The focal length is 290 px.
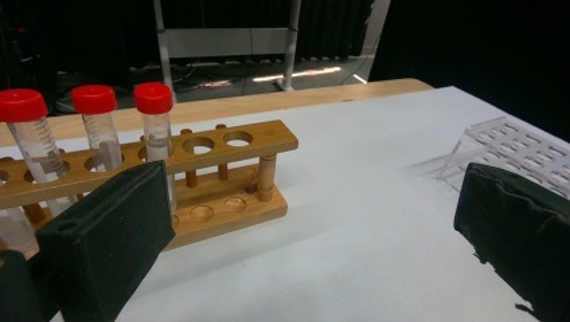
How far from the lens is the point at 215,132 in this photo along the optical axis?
0.23 meters

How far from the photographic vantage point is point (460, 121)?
486mm

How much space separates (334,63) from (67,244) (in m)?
2.60

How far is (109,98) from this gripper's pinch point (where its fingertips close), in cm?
12.6

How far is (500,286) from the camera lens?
24.4 centimetres

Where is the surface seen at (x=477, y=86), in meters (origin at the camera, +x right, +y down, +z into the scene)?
(0.747, -0.291, 1.124)

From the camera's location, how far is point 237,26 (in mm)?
1969

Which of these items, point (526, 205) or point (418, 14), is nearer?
point (526, 205)

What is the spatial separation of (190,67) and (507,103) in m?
1.82

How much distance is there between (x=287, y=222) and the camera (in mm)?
274

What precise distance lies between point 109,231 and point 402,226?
27.5 cm

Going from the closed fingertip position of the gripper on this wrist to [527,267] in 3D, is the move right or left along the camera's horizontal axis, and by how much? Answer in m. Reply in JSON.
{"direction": "right", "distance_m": 0.045}

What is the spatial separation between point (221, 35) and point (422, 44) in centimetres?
104.5

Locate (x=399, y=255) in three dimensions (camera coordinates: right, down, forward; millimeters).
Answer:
(102, 84, 258)

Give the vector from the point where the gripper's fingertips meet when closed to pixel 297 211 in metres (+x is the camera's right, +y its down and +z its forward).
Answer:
(0.003, 0.041, 0.173)

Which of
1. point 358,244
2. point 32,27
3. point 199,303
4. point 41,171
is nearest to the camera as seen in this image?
point 41,171

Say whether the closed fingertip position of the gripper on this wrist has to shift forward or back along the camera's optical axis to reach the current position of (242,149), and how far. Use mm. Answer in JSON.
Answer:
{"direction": "forward", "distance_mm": 100}

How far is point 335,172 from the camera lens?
34.2cm

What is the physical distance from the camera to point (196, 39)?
5.158ft

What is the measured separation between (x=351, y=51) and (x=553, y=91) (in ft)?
6.22

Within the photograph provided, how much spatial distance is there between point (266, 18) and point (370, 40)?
43.22 inches

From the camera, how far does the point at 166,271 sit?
8.74 inches

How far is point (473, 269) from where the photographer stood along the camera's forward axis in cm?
25.5

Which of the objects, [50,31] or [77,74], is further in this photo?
[77,74]

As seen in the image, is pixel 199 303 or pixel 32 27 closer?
pixel 199 303

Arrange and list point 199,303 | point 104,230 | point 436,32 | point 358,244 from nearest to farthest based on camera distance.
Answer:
point 104,230, point 199,303, point 358,244, point 436,32

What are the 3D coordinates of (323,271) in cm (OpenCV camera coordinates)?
(3.1, 9.0, 23.7)
